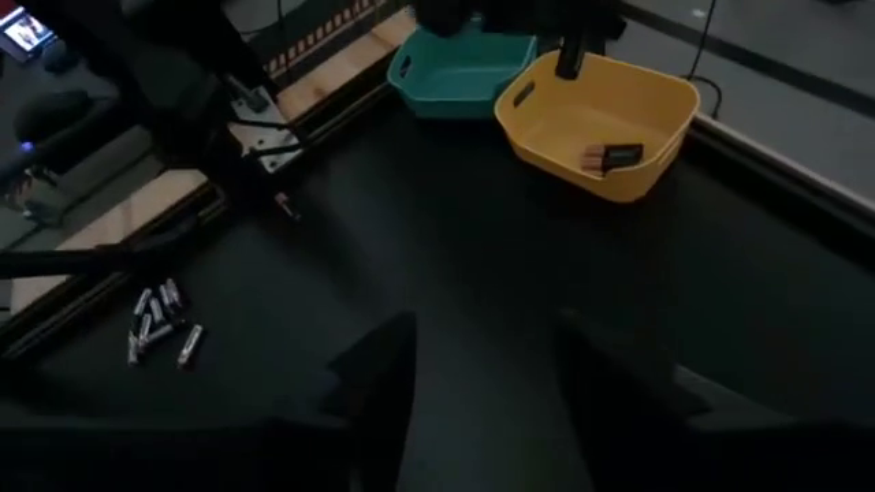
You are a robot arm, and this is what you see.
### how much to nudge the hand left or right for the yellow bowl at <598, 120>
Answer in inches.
Looks like 5.6 inches to the right.

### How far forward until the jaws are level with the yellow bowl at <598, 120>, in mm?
Looks like 352 millimeters.

